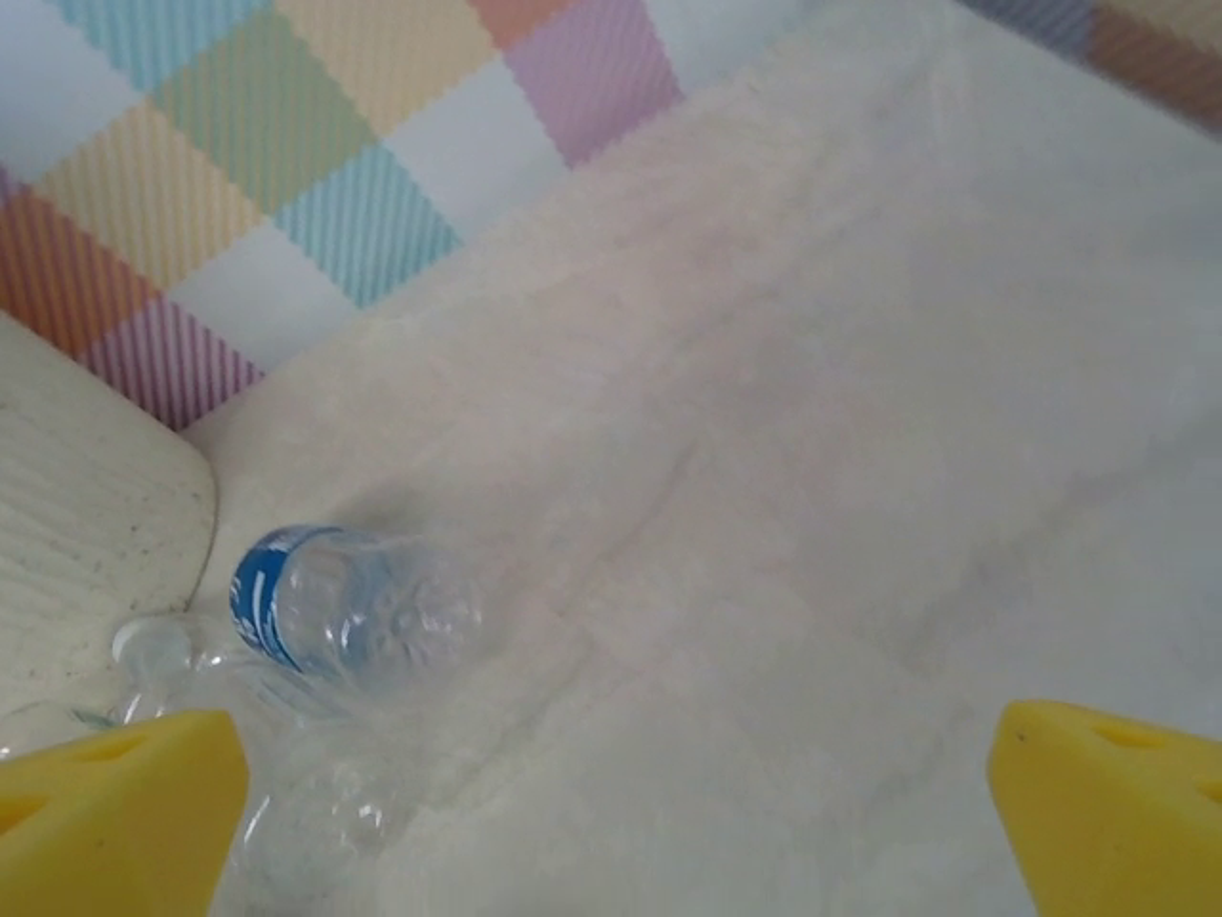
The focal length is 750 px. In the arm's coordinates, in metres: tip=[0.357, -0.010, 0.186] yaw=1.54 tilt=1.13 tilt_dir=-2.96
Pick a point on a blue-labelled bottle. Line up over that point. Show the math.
Blue-labelled bottle: pixel (344, 608)
Going straight down, the gripper lands at: (857, 890)
Offset right in the picture ≈ -0.190 m
Offset up in the picture ≈ 0.113 m
Picture right, in the arm's axes = (cos(yaw), sin(yaw)) = (cos(1.54), sin(1.54)) = (0.031, 1.000)
Picture up, in the arm's axes = (-sin(yaw), cos(yaw)) = (-1.000, 0.031)
Move = offset right × picture right + offset up × picture up = -0.190 × (0.031, 1.000) + 0.113 × (-1.000, 0.031) = (-0.119, -0.186) m
New position = tip + move = (0.357, -0.010) + (-0.119, -0.186) = (0.238, -0.196) m
Length of the move = √((-0.119)² + (-0.186)²) = 0.221 m
Lined up already (within 0.02 m)? 0.221 ≥ 0.02, so no
